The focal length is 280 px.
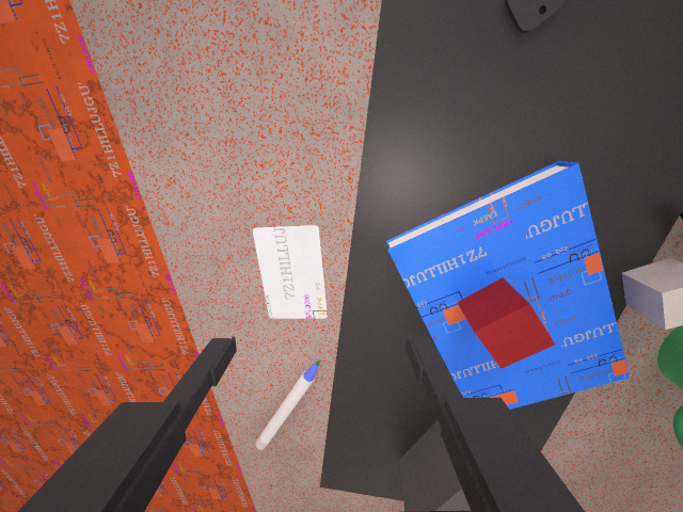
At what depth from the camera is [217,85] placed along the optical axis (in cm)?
18.6

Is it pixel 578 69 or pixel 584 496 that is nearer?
pixel 578 69

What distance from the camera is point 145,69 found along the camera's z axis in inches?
7.33

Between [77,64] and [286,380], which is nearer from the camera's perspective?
[286,380]

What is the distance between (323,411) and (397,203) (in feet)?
0.755

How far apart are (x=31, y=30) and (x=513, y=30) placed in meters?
1.293

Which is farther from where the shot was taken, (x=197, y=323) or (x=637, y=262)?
(x=197, y=323)

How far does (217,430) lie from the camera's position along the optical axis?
1388 millimetres

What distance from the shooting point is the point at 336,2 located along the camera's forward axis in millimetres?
164

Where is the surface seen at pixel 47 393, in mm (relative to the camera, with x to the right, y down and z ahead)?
(-1487, 694, 1394)

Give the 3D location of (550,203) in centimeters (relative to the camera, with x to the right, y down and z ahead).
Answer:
(13.3, -3.4, 17.6)

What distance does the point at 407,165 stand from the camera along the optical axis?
0.637 ft

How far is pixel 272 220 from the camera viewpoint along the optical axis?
0.716 feet

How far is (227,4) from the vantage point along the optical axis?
169 millimetres

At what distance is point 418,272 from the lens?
0.662 ft

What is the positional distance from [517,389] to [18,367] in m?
2.090

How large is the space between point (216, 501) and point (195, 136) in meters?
2.198
